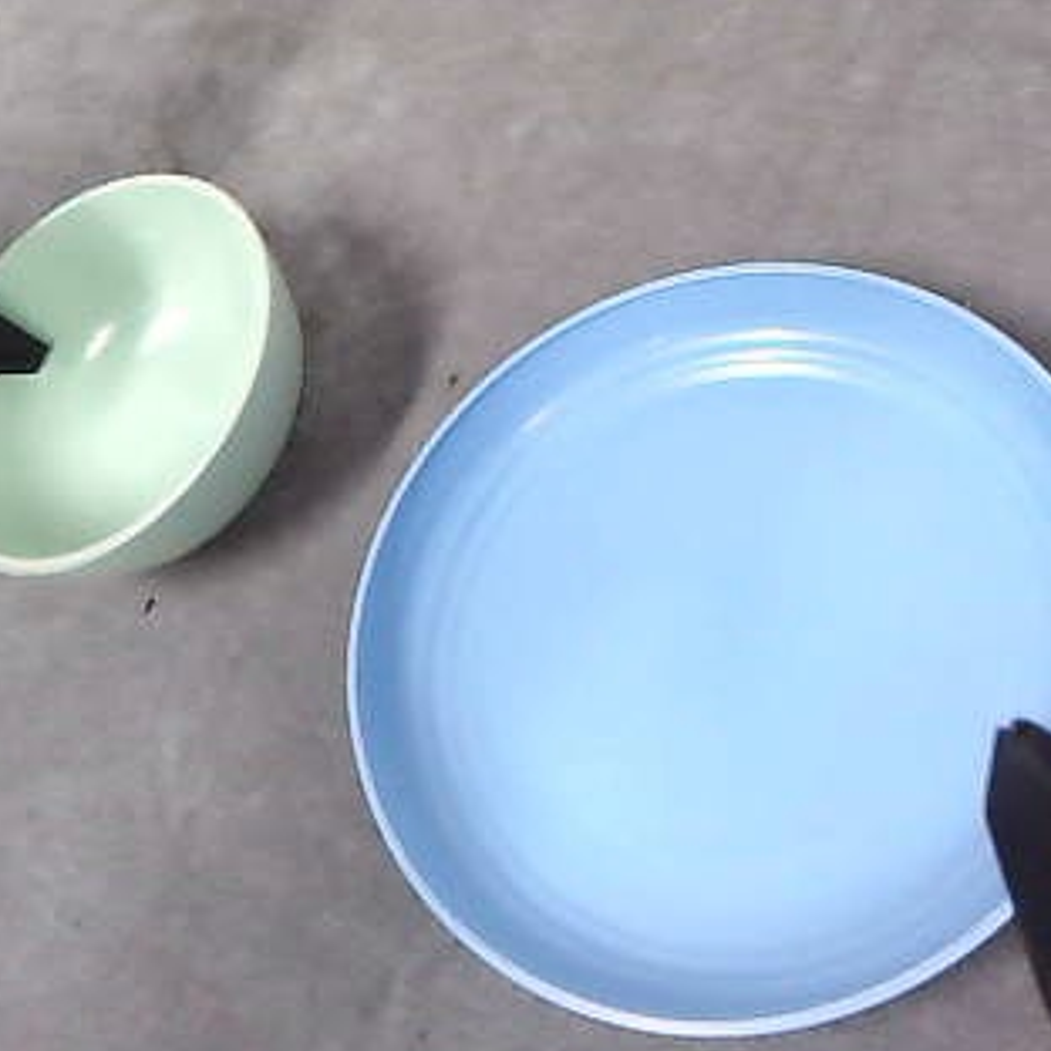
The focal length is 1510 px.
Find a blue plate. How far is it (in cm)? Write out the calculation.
Position in the image: (722, 581)
Opposite edges: (515, 979), (965, 312)
Apparent size = sqrt((965 - 515)^2 + (979 - 312)^2) = 805 px
Actual size: about 19.5 cm
Distance from the camera = focal length * actual size / apparent size = 1510 * 19.5 / 805 = 36.6 cm
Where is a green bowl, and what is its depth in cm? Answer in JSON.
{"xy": [102, 463], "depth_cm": 50.9}
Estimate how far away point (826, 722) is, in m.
0.371
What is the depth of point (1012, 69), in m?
0.441
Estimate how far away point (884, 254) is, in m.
0.430
